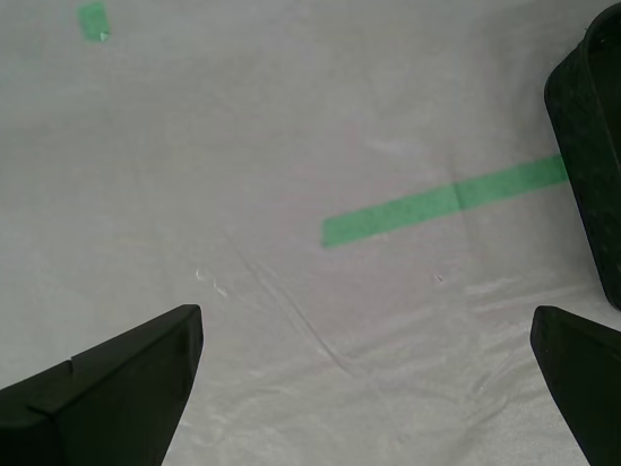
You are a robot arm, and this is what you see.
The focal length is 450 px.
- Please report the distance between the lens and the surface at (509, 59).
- Estimated at 293 millimetres.
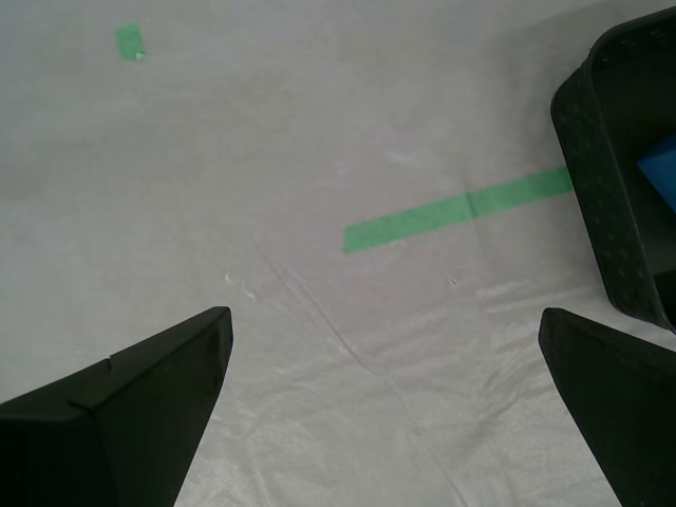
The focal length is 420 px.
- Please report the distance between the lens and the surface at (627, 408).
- Estimated at 76 millimetres.
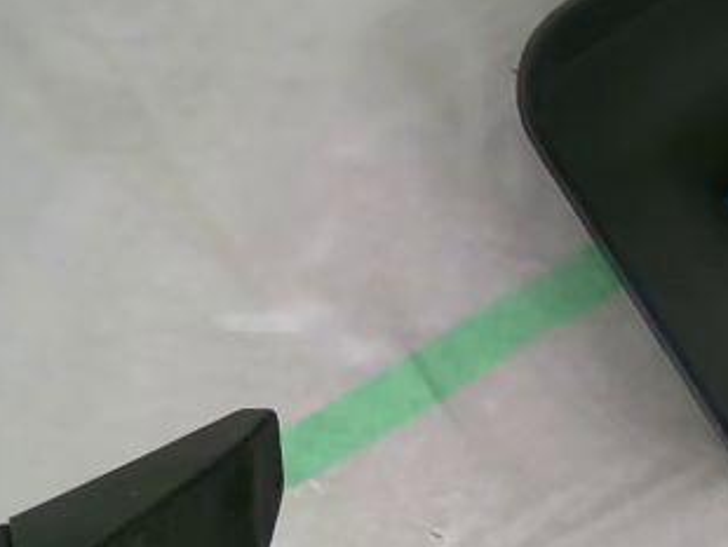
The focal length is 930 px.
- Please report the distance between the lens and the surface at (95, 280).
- Estimated at 332 millimetres.
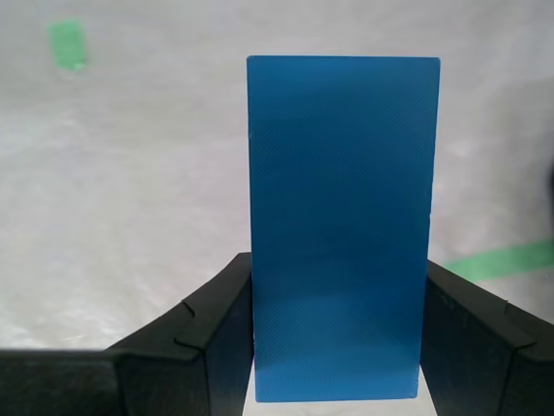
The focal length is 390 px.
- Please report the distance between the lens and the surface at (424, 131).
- Estimated at 81 millimetres.
